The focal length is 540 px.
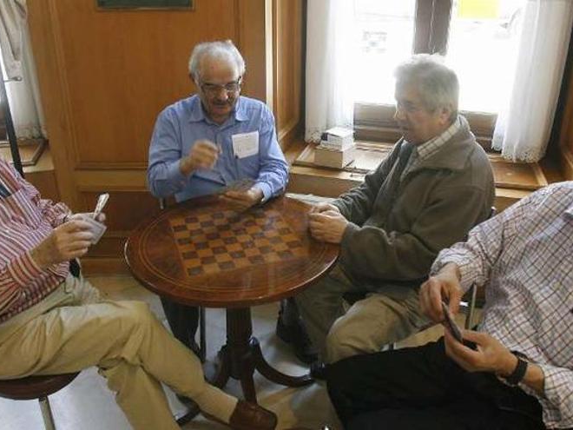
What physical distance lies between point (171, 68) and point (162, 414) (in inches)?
61.8

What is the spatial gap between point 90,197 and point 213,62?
1255mm

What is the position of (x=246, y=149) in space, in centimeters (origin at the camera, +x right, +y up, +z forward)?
(-16, 26, 217)

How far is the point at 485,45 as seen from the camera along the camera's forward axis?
2711 millimetres

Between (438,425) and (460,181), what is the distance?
28.8 inches

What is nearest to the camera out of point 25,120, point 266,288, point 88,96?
point 266,288

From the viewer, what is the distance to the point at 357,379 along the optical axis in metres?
1.52

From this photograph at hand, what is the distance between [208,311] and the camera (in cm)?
268

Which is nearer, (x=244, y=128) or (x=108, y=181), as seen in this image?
(x=244, y=128)

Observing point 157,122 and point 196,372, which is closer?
point 196,372

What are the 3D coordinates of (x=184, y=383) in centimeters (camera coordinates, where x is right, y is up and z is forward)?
(-32, -53, 169)

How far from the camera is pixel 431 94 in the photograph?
1.69 m

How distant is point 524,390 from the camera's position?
1.33 m

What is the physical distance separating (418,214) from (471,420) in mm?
682

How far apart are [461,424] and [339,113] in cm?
196

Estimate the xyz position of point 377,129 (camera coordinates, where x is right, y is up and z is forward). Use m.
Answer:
(0.53, 0.49, 3.10)

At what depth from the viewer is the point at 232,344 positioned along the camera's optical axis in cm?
193

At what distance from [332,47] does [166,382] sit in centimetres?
191

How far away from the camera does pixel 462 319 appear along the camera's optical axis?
8.51 feet

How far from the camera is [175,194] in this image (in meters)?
2.20

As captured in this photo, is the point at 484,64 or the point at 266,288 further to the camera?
the point at 484,64

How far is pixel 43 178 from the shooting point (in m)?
2.82

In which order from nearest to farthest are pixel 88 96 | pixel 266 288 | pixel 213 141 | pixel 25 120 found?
pixel 266 288, pixel 213 141, pixel 88 96, pixel 25 120
